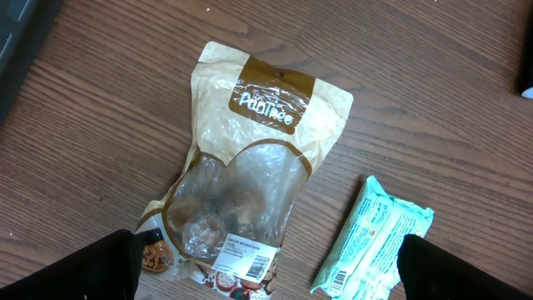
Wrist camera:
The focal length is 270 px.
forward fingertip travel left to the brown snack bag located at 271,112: 17.1 centimetres
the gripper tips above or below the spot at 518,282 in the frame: above
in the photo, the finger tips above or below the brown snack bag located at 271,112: below
